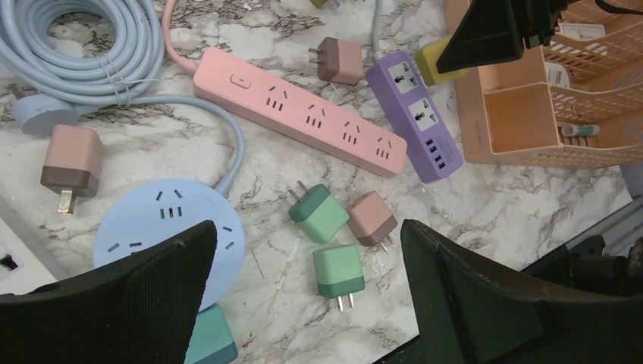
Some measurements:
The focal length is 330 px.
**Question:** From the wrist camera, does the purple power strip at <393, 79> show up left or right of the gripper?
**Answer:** Confirmed: right.

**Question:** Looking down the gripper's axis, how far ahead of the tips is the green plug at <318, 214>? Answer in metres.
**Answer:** I'd say 0.098 m.

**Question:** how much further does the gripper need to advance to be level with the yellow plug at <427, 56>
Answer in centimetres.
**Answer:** Close to 24.2 cm.

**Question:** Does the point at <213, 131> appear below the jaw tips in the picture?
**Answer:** No.

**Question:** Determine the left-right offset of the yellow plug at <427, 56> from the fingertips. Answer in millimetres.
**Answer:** Approximately 117 mm to the right.

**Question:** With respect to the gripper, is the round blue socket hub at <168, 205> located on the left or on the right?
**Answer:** Easy: left.

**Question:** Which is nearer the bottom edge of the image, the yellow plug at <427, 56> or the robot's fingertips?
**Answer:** The robot's fingertips are closer to the bottom edge than the yellow plug at <427, 56>.

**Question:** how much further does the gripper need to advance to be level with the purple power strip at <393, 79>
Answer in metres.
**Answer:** 0.255 m ahead.

